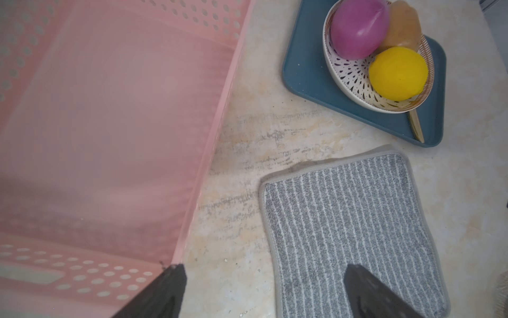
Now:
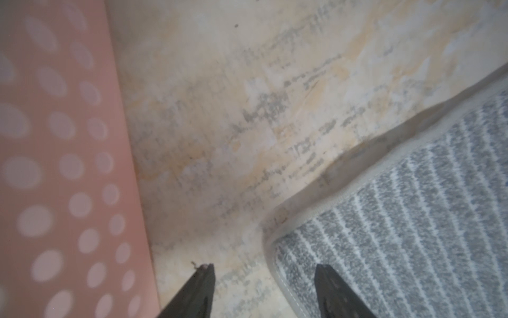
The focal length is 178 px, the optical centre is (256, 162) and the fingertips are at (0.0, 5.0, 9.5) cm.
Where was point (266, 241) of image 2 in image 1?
[261, 184]
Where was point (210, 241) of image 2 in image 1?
[236, 177]
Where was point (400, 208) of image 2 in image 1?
[318, 190]
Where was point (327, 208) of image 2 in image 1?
[290, 178]
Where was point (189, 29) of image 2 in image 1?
[257, 101]
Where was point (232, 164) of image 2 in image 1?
[257, 149]
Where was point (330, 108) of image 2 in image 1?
[298, 144]
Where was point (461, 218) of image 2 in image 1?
[341, 203]
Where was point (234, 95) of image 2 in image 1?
[265, 126]
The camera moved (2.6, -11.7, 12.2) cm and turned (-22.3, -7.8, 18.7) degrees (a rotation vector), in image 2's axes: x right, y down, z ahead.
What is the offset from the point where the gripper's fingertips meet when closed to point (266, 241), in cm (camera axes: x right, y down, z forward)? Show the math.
In image 1: (261, 184)
Lens distortion: small
With the camera's turn undone = (261, 184) rotated by (22.3, 7.8, -18.7) degrees = (281, 107)
Disparity in y = 107 - 241 = -134 px
Pixels from centre = 107 - 162 = -55 px
Depth = (focal length × move down - pixels from centre × move ahead) / disparity = (178 × (-11.7) - (-55) × 12.2) / (-134) = (-2082.6 - (-671)) / (-134) = -1411.6 / (-134) = 10.5 cm
Right of the camera ≈ 0.6 cm
Down from the camera ≈ 4.3 cm
Offset = (right, down, depth) - fingertips = (0.6, 4.3, 10.5) - (0.0, 5.0, 9.5) = (0.6, -0.7, 1.0) cm
Would the fingertips close on that exact spot? maybe
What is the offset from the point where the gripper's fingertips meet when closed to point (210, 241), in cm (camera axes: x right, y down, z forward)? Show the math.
In image 1: (236, 177)
Lens distortion: small
With the camera's turn undone = (236, 177) rotated by (22.3, 7.8, -18.7) degrees = (254, 109)
Disparity in y = 109 - 241 = -132 px
Pixels from centre = 109 - 162 = -53 px
Depth = (focal length × move down - pixels from centre × move ahead) / disparity = (178 × (-11.7) - (-53) × 12.2) / (-132) = (-2082.6 - (-646.6)) / (-132) = -1436 / (-132) = 10.9 cm
Right of the camera ≈ -2.8 cm
Down from the camera ≈ 4.5 cm
Offset = (right, down, depth) - fingertips = (-2.8, 4.5, 10.9) - (0.0, 5.0, 9.5) = (-2.8, -0.5, 1.4) cm
Would the fingertips close on that exact spot? maybe
